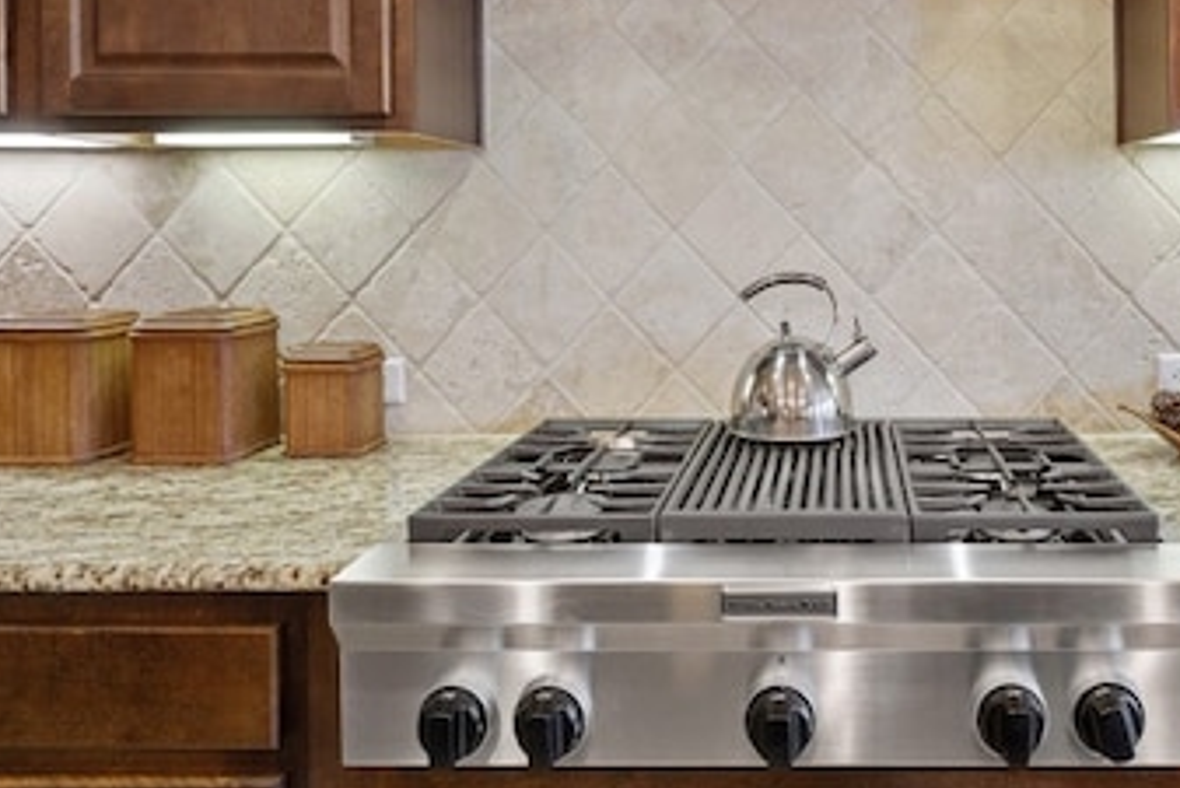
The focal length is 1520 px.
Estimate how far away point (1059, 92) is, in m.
2.246
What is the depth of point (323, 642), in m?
1.574
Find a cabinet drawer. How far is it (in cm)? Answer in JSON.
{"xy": [40, 688], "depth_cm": 156.6}
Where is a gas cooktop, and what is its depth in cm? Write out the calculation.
Position in the image: (789, 488)
Edge pixels: (411, 516), (1125, 488)
Apparent span = √((1125 − 411)² + (516 − 488)²) = 715 px
True span ≈ 84.8 cm
Depth = focal length × true span ÷ apparent span = 1520 × 84.8 ÷ 715 = 180.3 cm
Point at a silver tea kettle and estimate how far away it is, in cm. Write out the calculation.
Position in the image: (796, 379)
Edge pixels: (782, 443), (821, 278)
Apparent span = √((821 − 782)² + (443 − 278)²) = 170 px
True span ≈ 22.6 cm
Depth = focal length × true span ÷ apparent span = 1520 × 22.6 ÷ 170 = 202.1 cm
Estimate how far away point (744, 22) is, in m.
2.259
